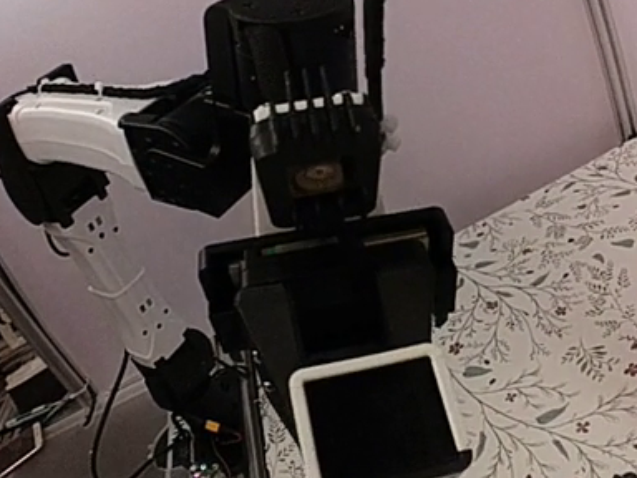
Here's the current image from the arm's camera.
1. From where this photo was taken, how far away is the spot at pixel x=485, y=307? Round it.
66 centimetres from the camera.
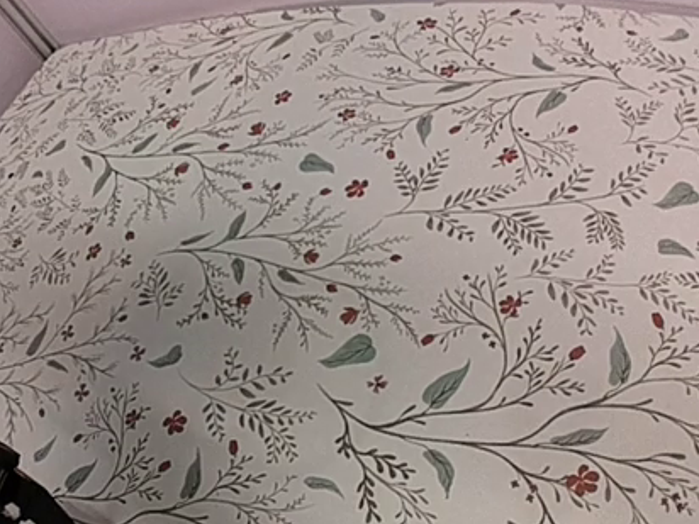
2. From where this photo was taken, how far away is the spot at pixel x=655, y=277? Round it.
30 centimetres from the camera.
